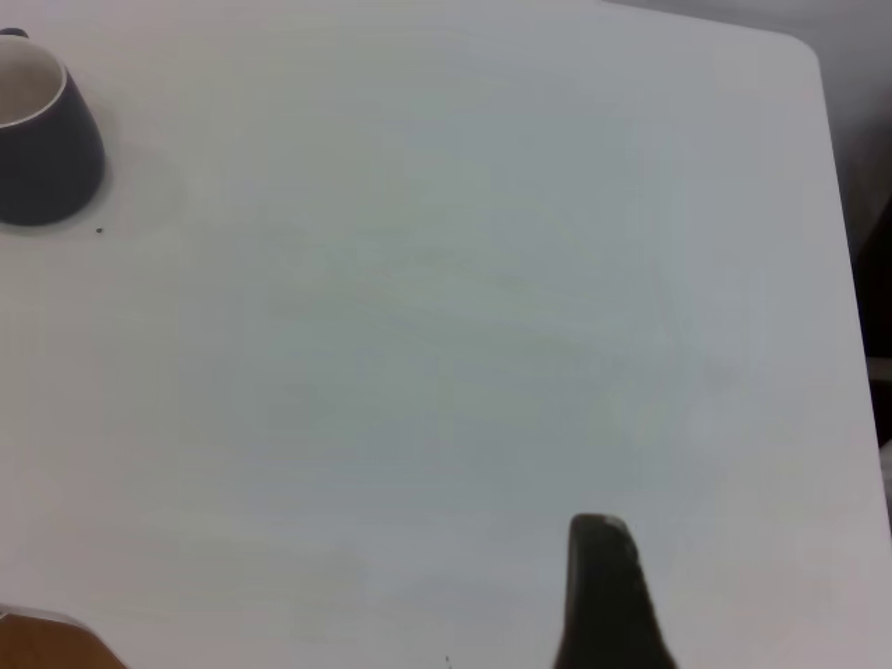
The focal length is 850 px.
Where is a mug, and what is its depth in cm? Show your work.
Location: (50, 142)
Edges: (52, 53), (52, 222)
Size in the image = 222 - 53 = 169 px
Real size: about 10.3 cm
Depth = focal length * real size / size in the image = 850 * 10.3 / 169 = 51.8 cm
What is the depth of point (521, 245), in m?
0.575
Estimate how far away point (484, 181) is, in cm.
59.8
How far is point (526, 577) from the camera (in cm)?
46.8
